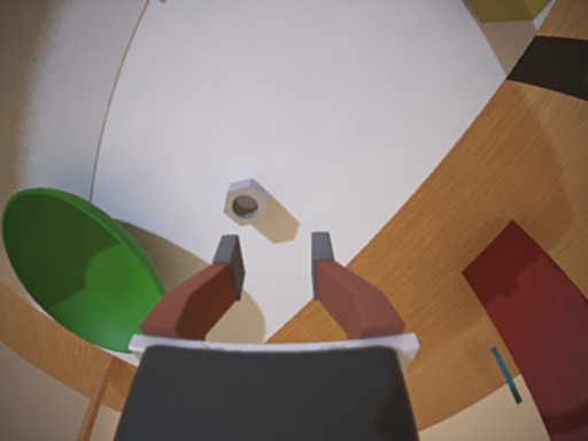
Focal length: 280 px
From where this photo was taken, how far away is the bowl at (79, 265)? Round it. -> about 0.21 metres
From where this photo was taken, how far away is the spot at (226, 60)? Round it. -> about 0.13 metres
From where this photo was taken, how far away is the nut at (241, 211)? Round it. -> about 0.18 metres
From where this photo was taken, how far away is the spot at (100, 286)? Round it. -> about 0.22 metres
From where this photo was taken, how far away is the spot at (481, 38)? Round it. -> about 0.12 metres
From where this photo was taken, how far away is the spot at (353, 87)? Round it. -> about 0.15 metres
